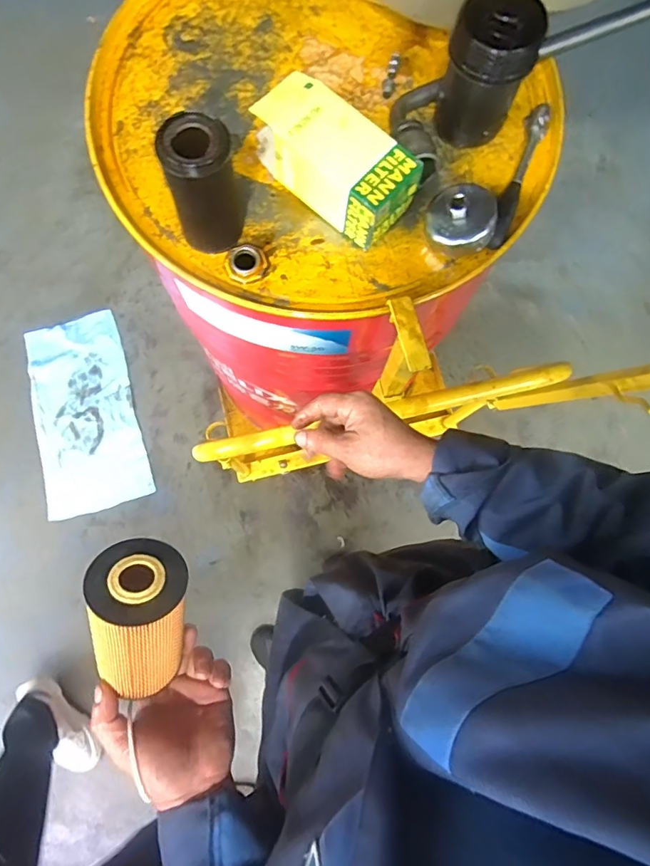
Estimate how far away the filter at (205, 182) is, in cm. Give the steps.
Edge pixels: (181, 111), (229, 249)
True span ≈ 15.3 cm
Span in the image = √((229 - 181)² + (249 - 111)²) = 146 px
Focal length ≈ 490 px
Depth = focal length × true span / span in the image = 490 × 15.3 / 146 = 51.3 cm
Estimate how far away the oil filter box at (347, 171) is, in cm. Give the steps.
Edge pixels: (260, 99), (402, 215)
True span ≈ 20.7 cm
Span in the image = √((402 - 260)² + (215 - 99)²) = 183 px
Depth = focal length × true span / span in the image = 490 × 20.7 / 183 = 55.4 cm
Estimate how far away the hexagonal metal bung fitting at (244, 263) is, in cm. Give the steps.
Edge pixels: (227, 263), (267, 263)
True span ≈ 4.6 cm
Span in the image = 267 - 227 = 40 px
Depth = focal length × true span / span in the image = 490 × 4.6 / 40 = 56.4 cm
